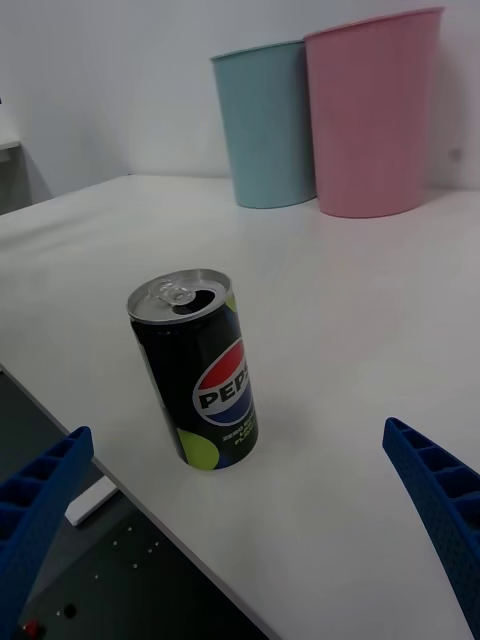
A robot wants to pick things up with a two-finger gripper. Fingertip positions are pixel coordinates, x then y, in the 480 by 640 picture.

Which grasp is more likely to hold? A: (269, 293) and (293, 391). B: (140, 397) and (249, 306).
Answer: B

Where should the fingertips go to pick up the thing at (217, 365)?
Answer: [[121, 361], [259, 326]]

